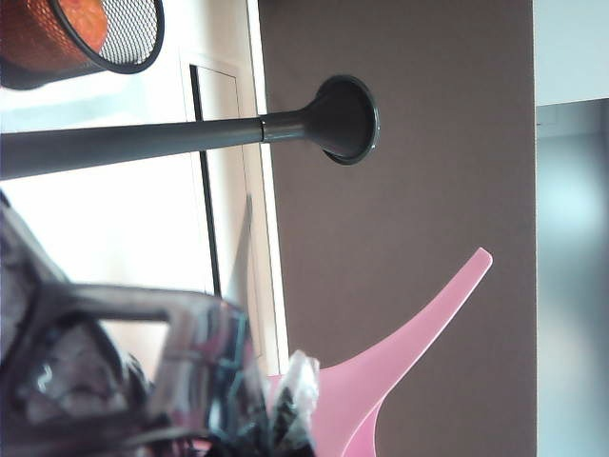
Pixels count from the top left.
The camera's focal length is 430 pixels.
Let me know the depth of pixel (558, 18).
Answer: Roughly 68.7 inches from the viewpoint.
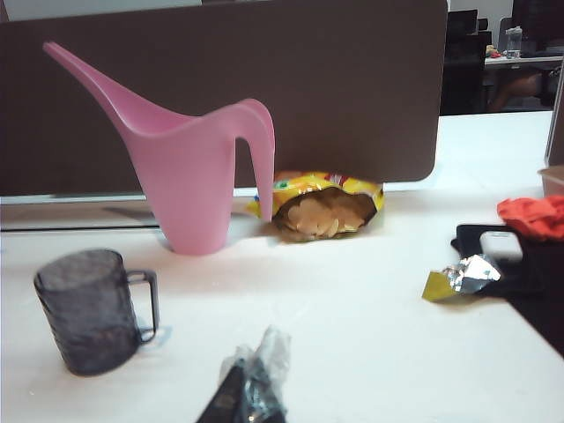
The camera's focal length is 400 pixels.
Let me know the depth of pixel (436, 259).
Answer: Roughly 21.0 inches from the viewpoint.
